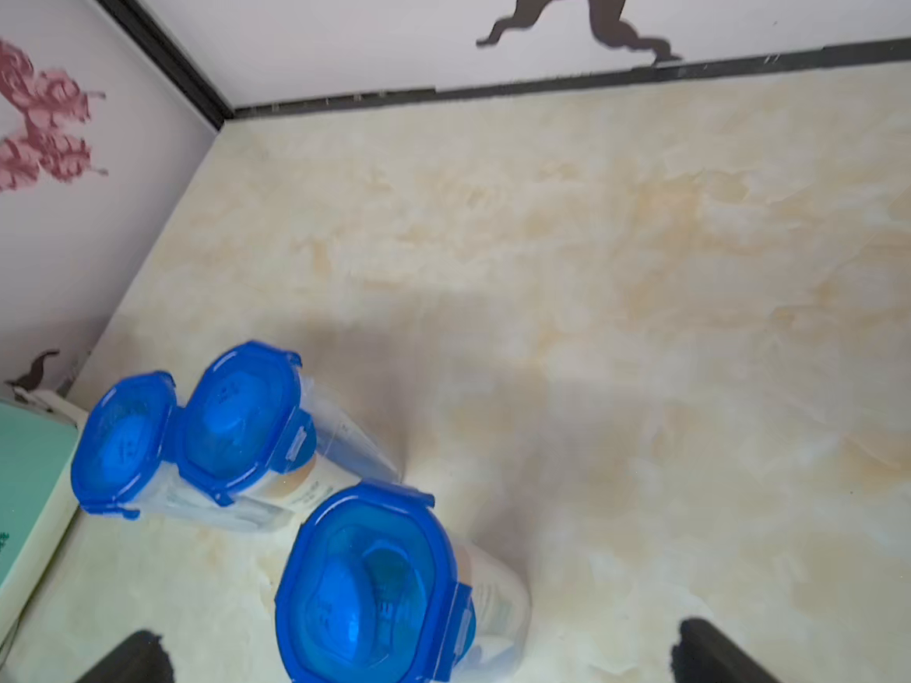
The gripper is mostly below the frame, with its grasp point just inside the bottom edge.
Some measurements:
<question>What side-to-side motion aligns the claw with the blue lid located at column 374, row 598? Answer in centimetres.</question>
<answer>2 left</answer>
<question>Project the fingertip-to-blue lid located at column 374, row 598 vector onto the approach axis: how long is it? Answer in centimetres. Just the number.</question>
<answer>9</answer>
